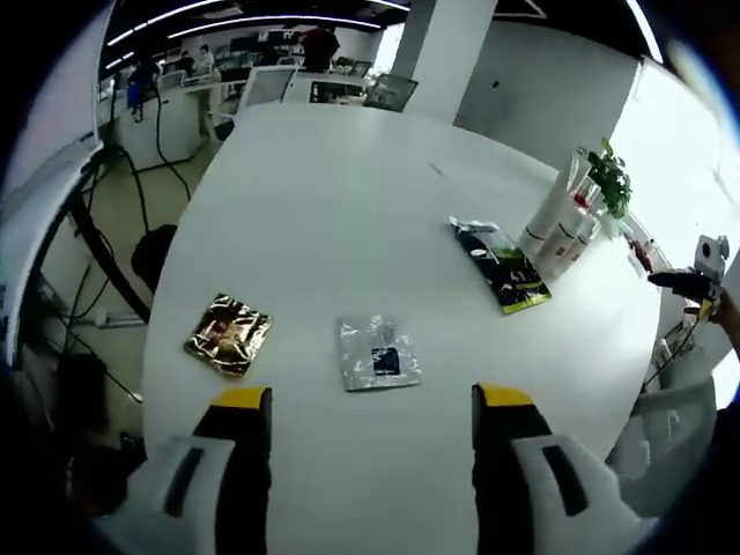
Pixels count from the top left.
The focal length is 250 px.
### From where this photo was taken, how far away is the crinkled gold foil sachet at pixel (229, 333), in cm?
17.0cm

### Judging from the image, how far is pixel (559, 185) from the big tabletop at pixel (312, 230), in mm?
340mm

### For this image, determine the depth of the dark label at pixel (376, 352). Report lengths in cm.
19.1cm

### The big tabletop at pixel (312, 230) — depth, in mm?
268mm

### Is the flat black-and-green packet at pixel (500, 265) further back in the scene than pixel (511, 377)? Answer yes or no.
yes

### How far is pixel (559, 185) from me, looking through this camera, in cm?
25.3cm

